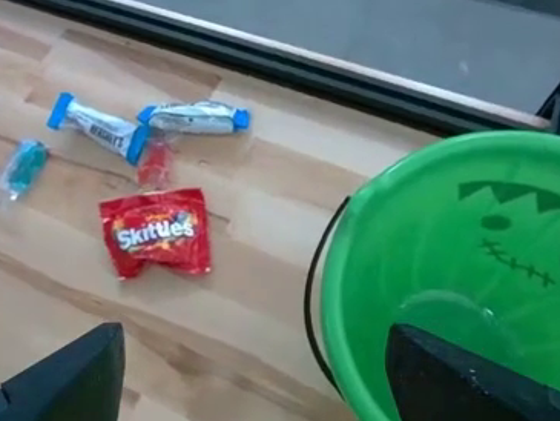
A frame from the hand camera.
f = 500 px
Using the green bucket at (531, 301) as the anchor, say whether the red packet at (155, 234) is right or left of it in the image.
left
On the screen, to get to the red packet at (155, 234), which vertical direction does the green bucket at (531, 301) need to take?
up
